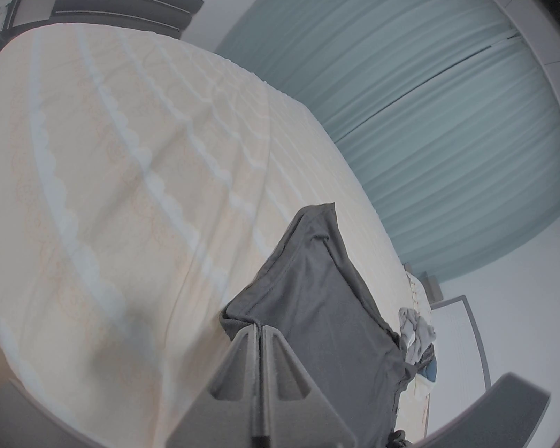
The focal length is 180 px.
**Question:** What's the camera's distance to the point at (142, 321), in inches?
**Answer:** 3.2 inches or so.

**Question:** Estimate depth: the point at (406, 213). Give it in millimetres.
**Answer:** Approximately 1393 millimetres.

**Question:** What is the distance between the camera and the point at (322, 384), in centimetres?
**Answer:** Depth: 15.7 centimetres.

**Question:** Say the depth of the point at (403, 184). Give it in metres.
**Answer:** 1.326 metres from the camera.

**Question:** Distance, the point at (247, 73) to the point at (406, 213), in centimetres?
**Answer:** roughly 153.5 centimetres

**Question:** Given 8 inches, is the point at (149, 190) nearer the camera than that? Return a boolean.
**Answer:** True

